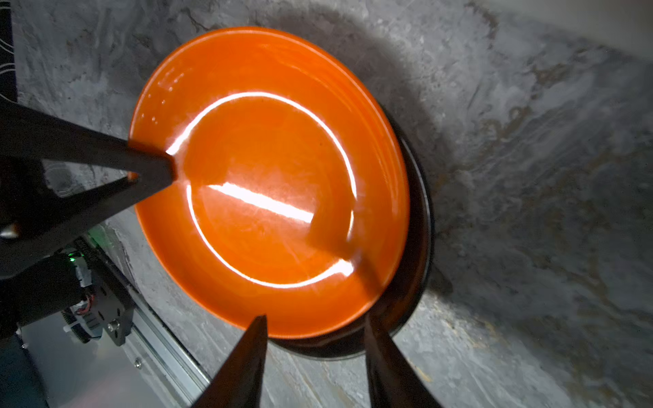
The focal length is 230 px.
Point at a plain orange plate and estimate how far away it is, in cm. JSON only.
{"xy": [275, 228], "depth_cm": 13.5}
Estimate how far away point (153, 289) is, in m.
0.241
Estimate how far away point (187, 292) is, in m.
0.143
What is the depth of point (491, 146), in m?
0.095
